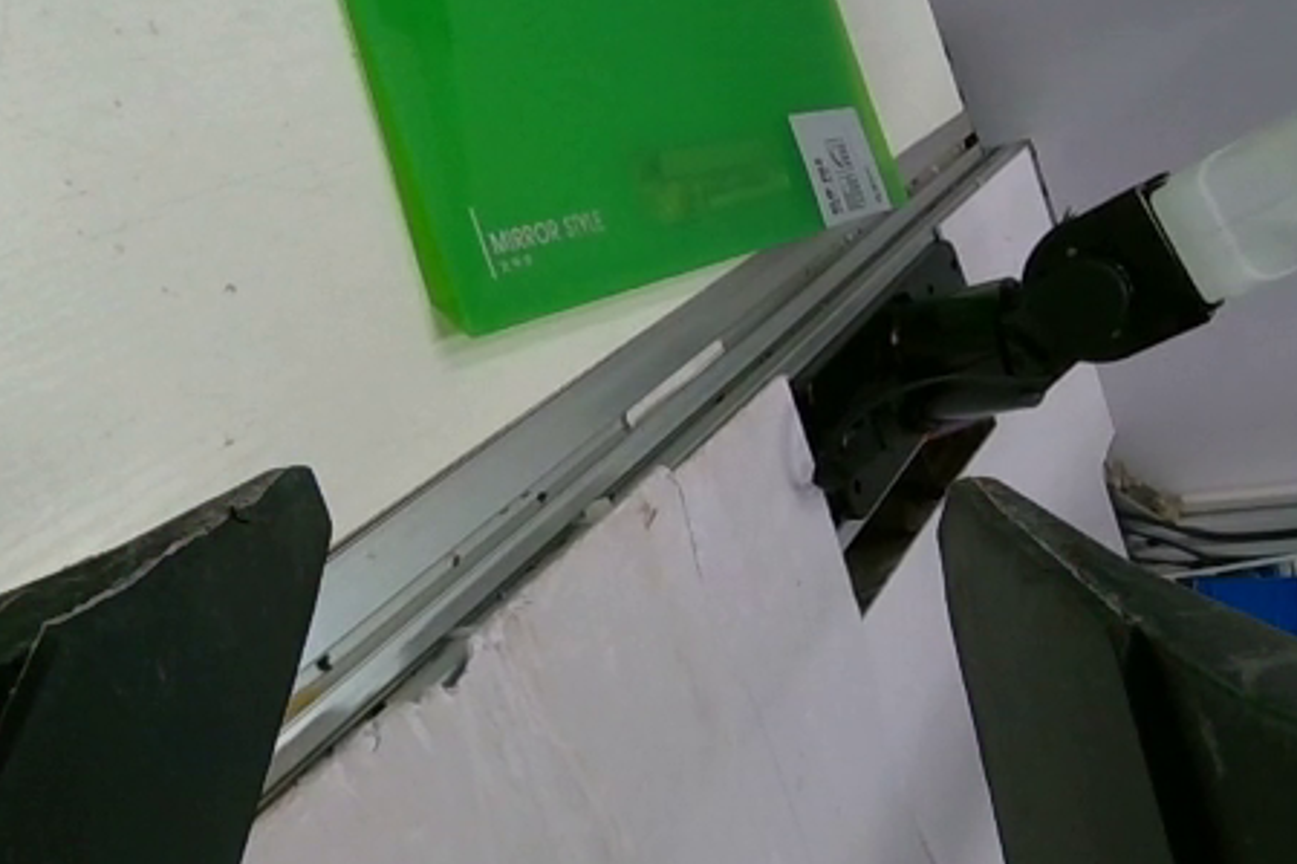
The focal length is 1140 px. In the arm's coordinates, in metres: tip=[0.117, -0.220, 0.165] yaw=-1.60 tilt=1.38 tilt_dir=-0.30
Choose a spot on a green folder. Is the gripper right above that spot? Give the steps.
Green folder: pixel (610, 67)
Spot straight below the gripper: (61, 598)
Error right in the picture ≈ 0.153 m
Error up in the picture ≈ 0.210 m
Picture right, in the arm's axes = (cos(yaw), sin(yaw)) = (cos(-1.60), sin(-1.60)) = (-0.029, -1.000)
Picture up, in the arm's axes = (-sin(yaw), cos(yaw)) = (1.000, -0.029)
Move = error right × picture right + error up × picture up = 0.153 × (-0.029, -1.000) + 0.210 × (1.000, -0.029) = (0.206, -0.159) m
Goal = tip + move = (0.117, -0.220) + (0.206, -0.159) = (0.323, -0.379) m
Distance to move = √(0.206² + (-0.159)²) = 0.260 m
Lined up (within 0.02 m)? 0.260 ≥ 0.02, so no
